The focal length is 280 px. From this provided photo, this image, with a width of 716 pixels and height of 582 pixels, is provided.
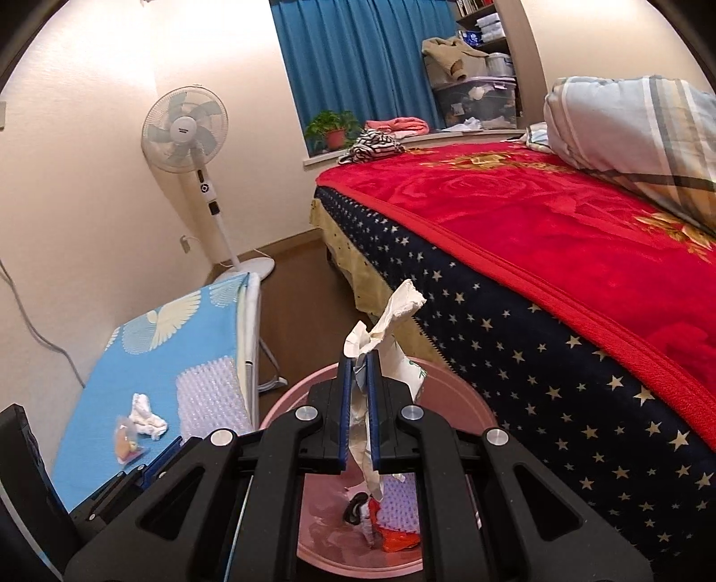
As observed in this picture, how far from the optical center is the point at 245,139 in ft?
4.218

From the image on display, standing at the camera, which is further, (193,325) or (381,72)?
(381,72)

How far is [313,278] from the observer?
4.406 feet

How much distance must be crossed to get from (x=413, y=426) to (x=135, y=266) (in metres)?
1.064

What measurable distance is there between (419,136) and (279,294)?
1.290 meters

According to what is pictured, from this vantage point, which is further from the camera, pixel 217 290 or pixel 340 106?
pixel 340 106

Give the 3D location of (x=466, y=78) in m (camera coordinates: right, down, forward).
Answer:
(0.840, -1.659, 1.507)

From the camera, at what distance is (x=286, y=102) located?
49.62 inches

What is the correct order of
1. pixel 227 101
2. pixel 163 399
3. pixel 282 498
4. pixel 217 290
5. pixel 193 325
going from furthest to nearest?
pixel 227 101
pixel 217 290
pixel 193 325
pixel 163 399
pixel 282 498

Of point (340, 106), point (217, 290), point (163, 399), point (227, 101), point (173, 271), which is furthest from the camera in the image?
point (340, 106)

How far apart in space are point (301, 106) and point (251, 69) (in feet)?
2.390

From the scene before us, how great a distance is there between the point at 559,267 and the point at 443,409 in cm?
21.0

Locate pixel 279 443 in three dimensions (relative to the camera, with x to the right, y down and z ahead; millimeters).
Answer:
(-21, 40, 64)

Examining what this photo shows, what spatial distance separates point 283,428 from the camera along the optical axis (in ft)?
0.230

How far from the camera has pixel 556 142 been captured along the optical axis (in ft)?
1.597

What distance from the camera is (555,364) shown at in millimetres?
140

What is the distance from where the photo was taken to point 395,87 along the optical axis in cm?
185.5

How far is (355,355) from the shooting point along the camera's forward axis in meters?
0.120

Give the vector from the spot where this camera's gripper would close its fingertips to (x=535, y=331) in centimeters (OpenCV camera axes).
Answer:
(12.0, -1.2, 2.9)

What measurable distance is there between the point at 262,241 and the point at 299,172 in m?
0.474

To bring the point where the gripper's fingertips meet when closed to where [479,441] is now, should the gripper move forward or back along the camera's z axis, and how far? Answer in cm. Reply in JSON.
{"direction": "back", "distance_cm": 6.3}

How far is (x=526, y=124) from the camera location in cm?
168.9

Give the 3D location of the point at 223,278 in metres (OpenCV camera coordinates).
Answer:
(-0.753, -0.091, 1.422)

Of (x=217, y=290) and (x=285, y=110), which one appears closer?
(x=217, y=290)

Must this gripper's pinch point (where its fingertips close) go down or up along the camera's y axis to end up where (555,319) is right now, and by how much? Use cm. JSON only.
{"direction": "up", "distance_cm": 2.0}

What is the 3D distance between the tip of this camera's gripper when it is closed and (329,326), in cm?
89.3

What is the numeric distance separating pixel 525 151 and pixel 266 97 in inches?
53.42
